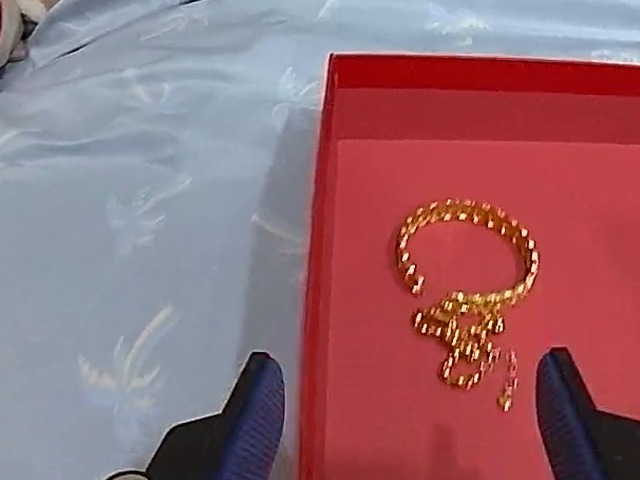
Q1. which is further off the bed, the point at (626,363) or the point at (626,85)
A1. the point at (626,85)

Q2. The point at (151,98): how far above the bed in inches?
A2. approximately 0.6 inches

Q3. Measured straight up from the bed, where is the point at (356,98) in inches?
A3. approximately 1.1 inches

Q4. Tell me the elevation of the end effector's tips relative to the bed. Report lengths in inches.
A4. approximately 3.3 inches

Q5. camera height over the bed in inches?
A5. approximately 7.7 inches

